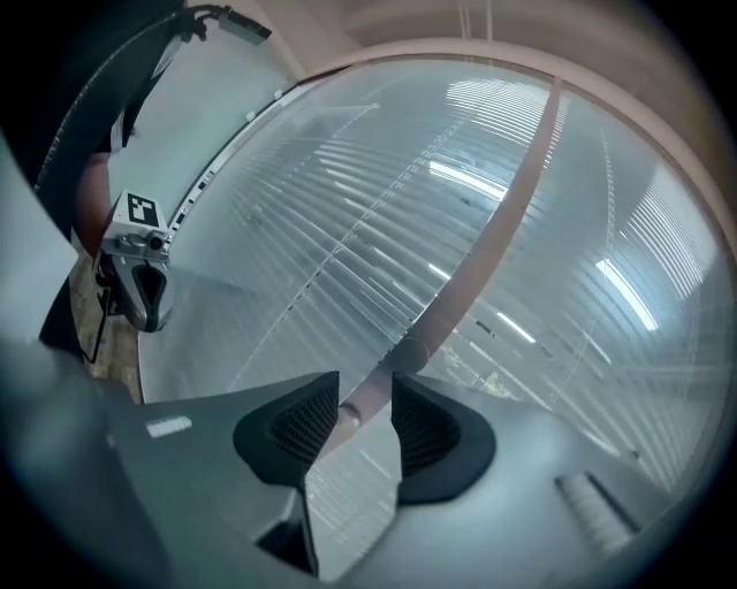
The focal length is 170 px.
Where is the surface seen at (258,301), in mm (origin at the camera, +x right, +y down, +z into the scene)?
(-186, 20, 269)

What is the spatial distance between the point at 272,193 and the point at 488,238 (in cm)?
43.8

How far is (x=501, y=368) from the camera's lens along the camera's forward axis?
13.1 centimetres

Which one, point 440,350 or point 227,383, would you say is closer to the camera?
point 440,350

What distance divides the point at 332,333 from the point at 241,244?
309 mm

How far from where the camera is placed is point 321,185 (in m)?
0.301

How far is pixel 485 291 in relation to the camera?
0.155 meters

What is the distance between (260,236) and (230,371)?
0.870 feet

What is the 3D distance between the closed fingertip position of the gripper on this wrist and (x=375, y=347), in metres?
0.081

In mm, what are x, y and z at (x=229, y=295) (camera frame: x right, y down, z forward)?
(-279, 10, 299)

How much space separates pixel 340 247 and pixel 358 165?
7.09 inches

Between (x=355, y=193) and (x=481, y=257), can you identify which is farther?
(x=355, y=193)

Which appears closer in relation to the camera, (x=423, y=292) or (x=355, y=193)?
(x=423, y=292)

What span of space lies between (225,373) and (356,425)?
274 millimetres

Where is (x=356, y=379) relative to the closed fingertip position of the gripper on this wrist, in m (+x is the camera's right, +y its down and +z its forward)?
(-0.005, 0.047, 0.076)

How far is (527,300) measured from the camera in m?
0.139

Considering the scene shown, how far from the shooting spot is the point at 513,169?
0.180 metres

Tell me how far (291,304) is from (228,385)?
0.204 meters

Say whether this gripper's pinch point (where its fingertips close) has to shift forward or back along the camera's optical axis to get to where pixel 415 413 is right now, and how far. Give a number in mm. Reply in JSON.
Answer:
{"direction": "back", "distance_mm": 32}

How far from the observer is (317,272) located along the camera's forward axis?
0.816 feet

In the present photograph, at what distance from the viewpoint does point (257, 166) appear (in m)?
0.441

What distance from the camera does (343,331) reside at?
0.207m

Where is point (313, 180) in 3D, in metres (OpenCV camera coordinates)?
(-0.110, -0.227, 0.316)

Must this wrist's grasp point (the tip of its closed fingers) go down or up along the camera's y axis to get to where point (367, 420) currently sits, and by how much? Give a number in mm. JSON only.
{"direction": "down", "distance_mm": 73}

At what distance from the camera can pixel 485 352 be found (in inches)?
5.53
